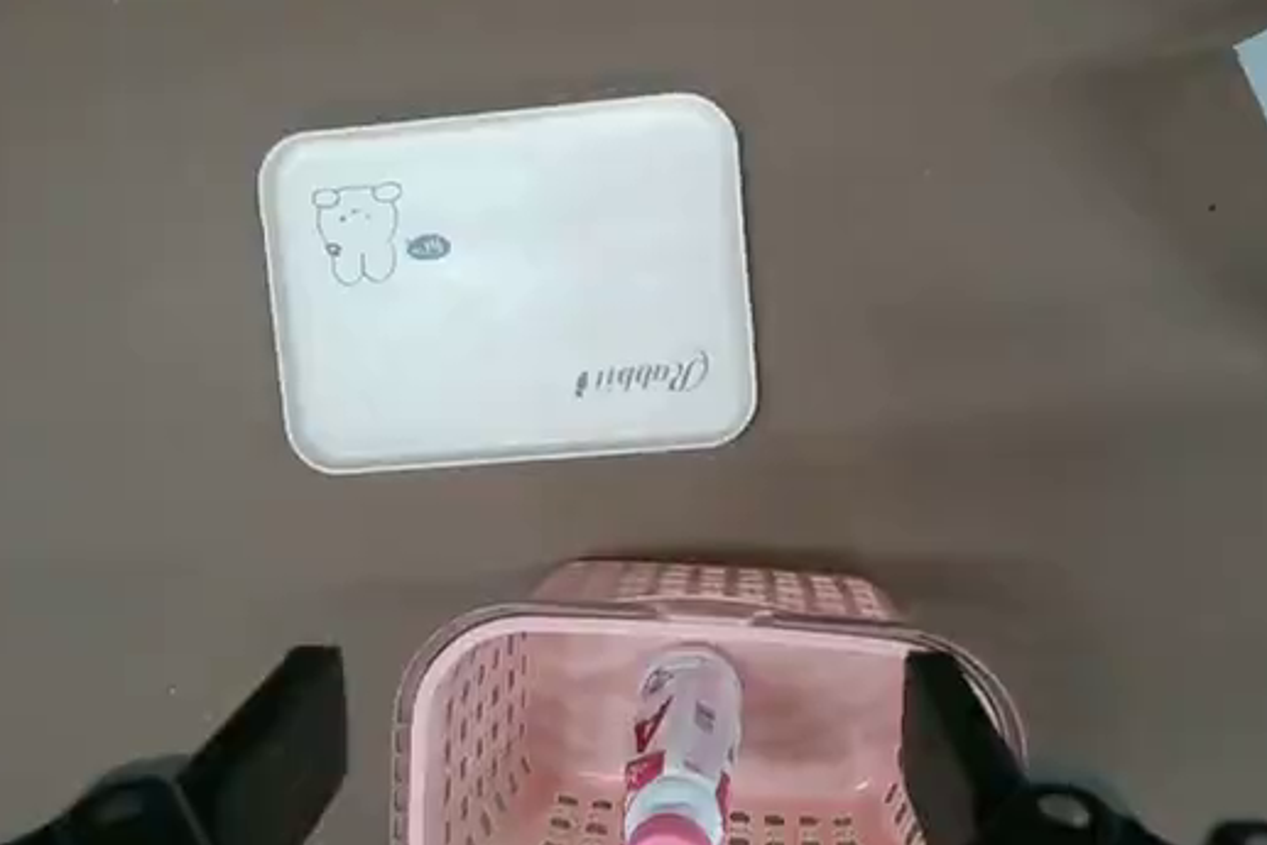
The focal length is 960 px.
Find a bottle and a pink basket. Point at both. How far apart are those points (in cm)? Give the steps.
Bottle: at (689, 696), depth ≈ 53.3 cm
Pink basket: at (515, 699), depth ≈ 59.4 cm
Gap across the image ≈ 11.1 cm
Depth gap = 59.4 − 53.3 = 6.1 cm
Distance = √(gap across the image² + depth gap²) = √(11.1² + 6.1²) = 12.7 cm
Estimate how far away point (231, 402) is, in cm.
63.3
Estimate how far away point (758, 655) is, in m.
0.61
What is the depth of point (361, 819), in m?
0.65
